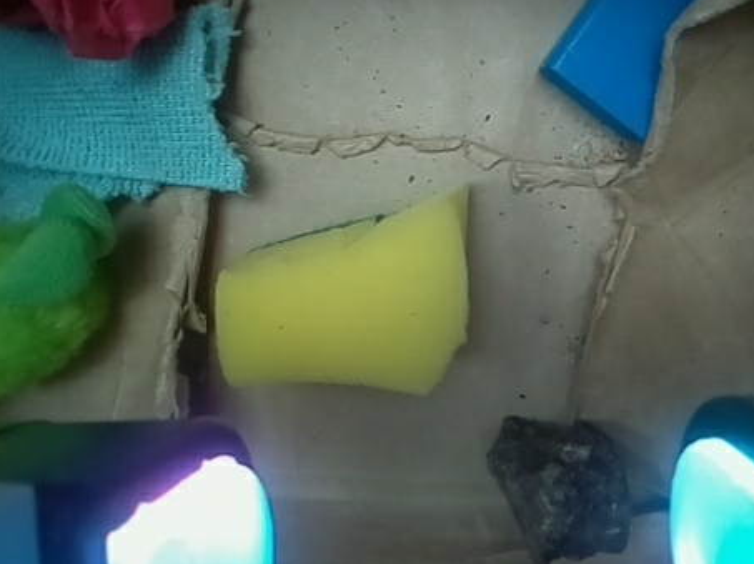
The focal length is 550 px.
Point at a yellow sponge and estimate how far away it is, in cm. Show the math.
Pixel: (360, 303)
Opposite edges: (217, 291), (466, 291)
Span in pixels = 466 - 217 = 249 px
Actual span ≈ 5.3 cm
Depth = focal length × actual span / span in pixels = 550 × 5.3 / 249 = 11.7 cm
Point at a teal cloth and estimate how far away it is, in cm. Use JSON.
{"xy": [37, 118], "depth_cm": 12.6}
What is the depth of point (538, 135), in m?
0.139
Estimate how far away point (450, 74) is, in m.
0.138
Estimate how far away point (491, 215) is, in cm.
14.5
